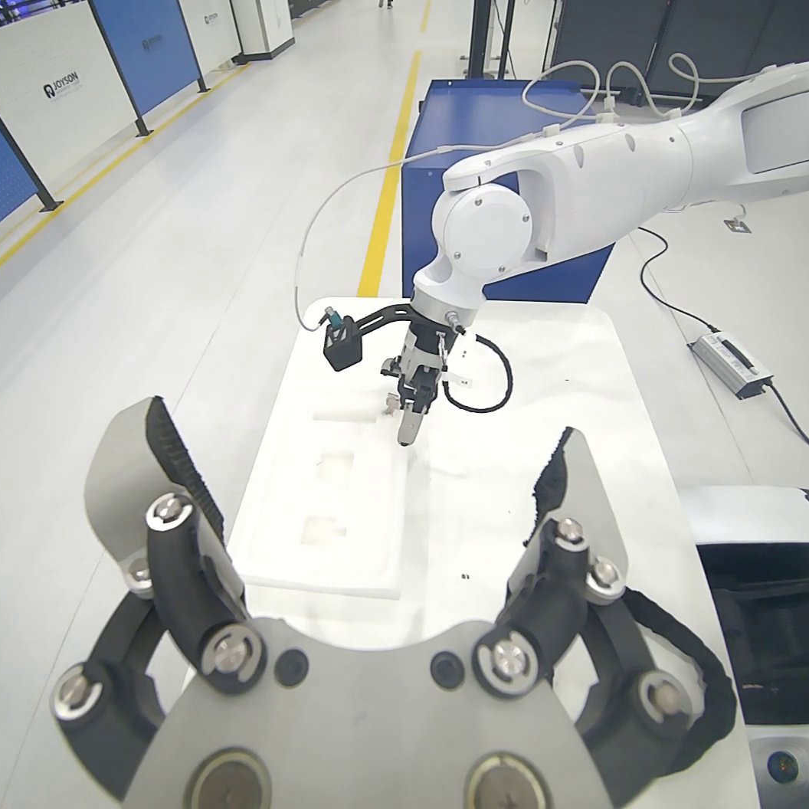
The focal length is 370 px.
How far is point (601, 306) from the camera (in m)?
1.577
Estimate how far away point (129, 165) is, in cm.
296.1
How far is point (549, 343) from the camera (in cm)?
65.7
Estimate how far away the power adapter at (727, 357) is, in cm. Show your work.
Physical span ≈ 28.3 cm
Edges: (704, 335), (762, 392)
Apparent span = sqrt((762 - 704)^2 + (392 - 335)^2) = 81 px
Distance = focal length * physical span / apparent span = 370 * 28.3 / 81 = 129.3 cm
